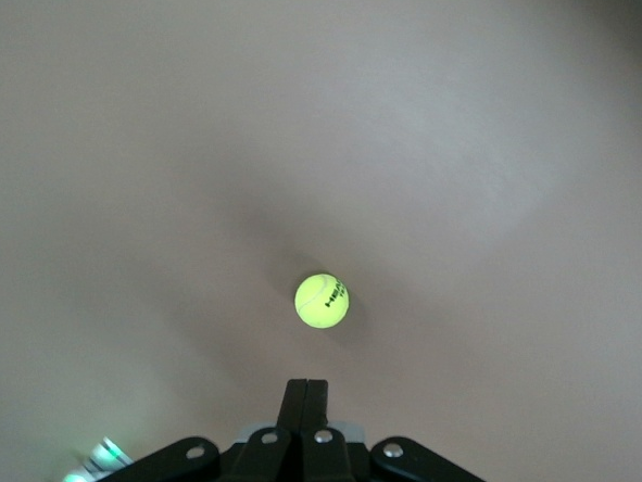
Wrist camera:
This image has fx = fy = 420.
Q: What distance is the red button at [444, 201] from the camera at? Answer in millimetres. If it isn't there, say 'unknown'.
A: unknown
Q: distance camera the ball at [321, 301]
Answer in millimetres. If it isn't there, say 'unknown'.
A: 518 mm
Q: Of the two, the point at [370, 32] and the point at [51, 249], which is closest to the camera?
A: the point at [370, 32]
